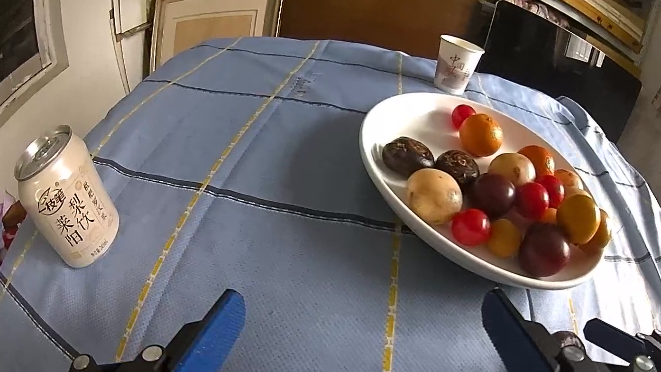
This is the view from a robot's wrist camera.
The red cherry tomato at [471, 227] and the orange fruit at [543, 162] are 0.13 m apart.
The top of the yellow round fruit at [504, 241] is 0.03 m above the table.
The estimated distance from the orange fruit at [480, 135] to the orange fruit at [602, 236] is 0.16 m.
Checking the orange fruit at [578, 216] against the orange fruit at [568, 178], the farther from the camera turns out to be the orange fruit at [568, 178].
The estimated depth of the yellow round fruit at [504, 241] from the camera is 0.19 m.
